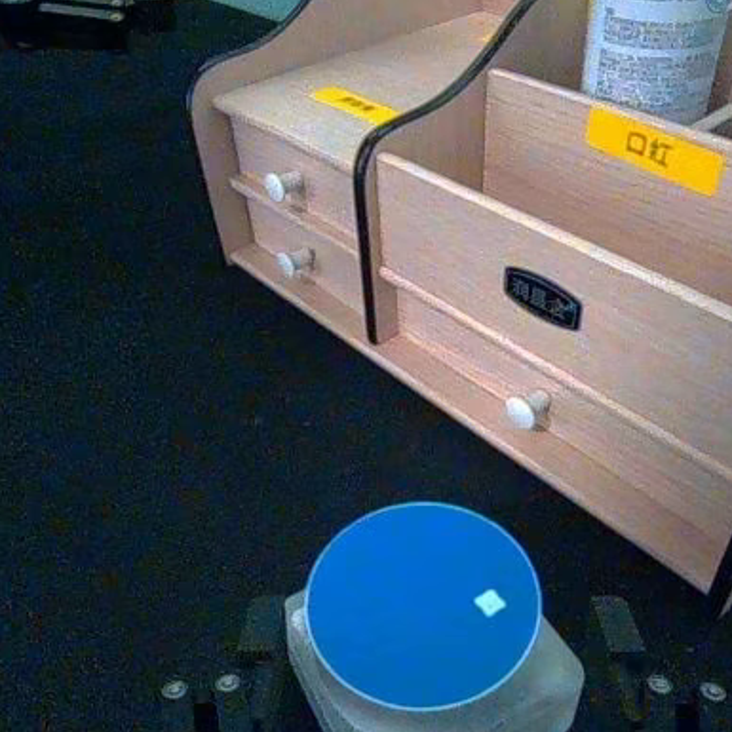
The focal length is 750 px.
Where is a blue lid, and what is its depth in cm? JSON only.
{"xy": [421, 594], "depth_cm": 17.2}
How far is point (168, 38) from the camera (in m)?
0.663
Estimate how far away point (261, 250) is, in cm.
37.4
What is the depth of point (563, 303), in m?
0.227
